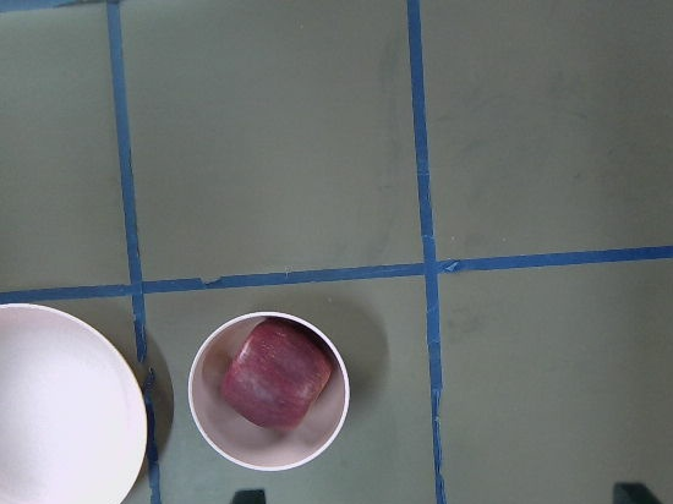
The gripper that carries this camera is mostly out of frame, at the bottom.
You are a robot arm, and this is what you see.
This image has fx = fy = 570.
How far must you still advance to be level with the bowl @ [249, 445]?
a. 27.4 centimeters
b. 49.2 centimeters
a

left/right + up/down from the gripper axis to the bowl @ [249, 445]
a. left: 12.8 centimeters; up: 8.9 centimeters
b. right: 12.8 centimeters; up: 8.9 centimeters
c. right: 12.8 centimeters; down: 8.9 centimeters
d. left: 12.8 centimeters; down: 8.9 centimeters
d

